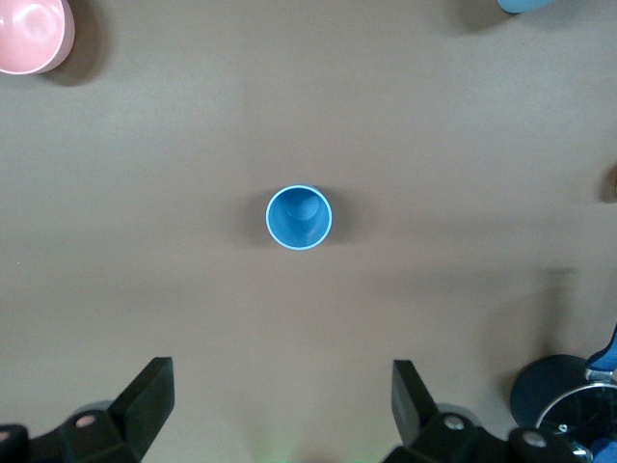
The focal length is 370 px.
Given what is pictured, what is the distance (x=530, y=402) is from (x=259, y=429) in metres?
0.437

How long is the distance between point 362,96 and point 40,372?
0.684 metres

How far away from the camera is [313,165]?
1.750ft

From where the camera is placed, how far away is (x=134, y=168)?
1.764 ft

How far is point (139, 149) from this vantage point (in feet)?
1.744

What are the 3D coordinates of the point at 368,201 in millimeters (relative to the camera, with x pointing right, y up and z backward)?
(84, 46, -544)

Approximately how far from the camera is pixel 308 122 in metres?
0.519

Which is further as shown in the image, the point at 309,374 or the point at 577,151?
the point at 309,374

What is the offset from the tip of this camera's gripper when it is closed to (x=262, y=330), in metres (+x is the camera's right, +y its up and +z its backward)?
(-0.066, -0.096, -0.432)

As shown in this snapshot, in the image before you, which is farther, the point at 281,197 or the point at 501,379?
the point at 501,379

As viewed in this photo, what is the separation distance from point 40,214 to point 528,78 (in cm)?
72.7

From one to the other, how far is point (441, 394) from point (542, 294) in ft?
0.755

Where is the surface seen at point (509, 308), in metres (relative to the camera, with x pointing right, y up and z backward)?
(0.311, -0.118, -0.581)

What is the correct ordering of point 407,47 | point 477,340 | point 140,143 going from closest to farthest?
point 407,47
point 140,143
point 477,340

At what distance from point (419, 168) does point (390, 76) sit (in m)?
0.131

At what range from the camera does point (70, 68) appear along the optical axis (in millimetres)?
507

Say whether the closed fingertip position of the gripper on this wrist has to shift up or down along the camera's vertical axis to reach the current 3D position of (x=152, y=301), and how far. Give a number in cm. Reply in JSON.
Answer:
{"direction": "down", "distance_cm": 4.8}

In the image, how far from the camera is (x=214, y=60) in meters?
0.502

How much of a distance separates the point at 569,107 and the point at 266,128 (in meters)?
0.419

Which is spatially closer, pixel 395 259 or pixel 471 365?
pixel 395 259

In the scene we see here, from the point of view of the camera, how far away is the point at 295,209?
0.547 meters

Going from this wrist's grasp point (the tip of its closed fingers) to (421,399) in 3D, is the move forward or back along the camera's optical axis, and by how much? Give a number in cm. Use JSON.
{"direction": "back", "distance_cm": 4.7}

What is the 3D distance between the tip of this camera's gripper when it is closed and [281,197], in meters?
0.393

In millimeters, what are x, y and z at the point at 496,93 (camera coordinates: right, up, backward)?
(254, 191, -506)

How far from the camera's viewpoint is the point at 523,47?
492mm

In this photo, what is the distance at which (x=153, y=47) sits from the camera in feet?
1.638

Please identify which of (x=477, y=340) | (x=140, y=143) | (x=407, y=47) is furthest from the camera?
(x=477, y=340)
